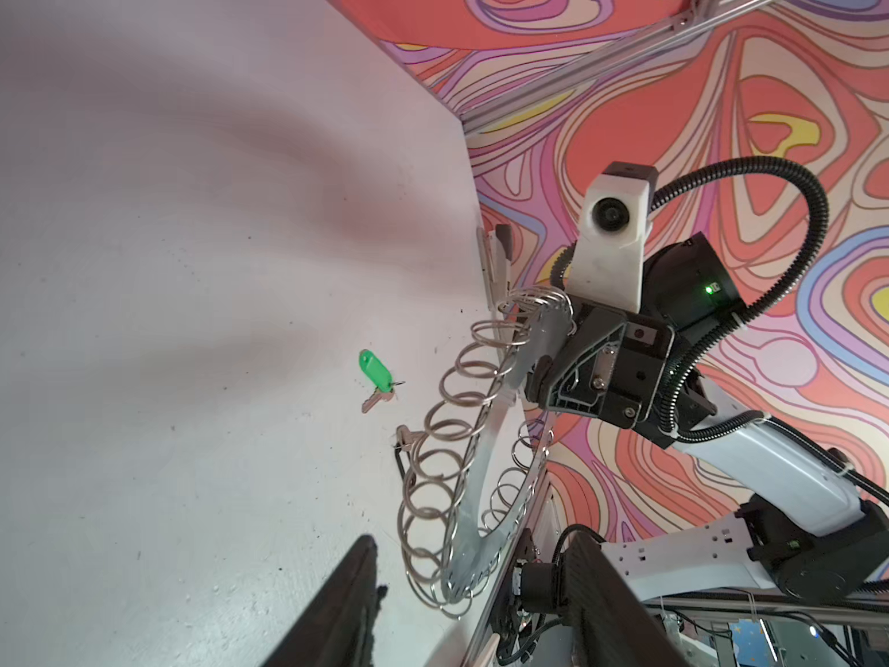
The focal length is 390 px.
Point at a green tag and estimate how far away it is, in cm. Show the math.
Pixel: (373, 367)
Opposite edges: (359, 352), (391, 389)
Apparent size = √((391 − 359)² + (389 − 352)²) = 49 px
True size ≈ 5.1 cm
Depth = focal length × true size ÷ apparent size = 390 × 5.1 ÷ 49 = 40.6 cm
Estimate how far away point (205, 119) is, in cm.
26.7
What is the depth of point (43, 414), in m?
0.170
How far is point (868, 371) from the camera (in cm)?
65.0
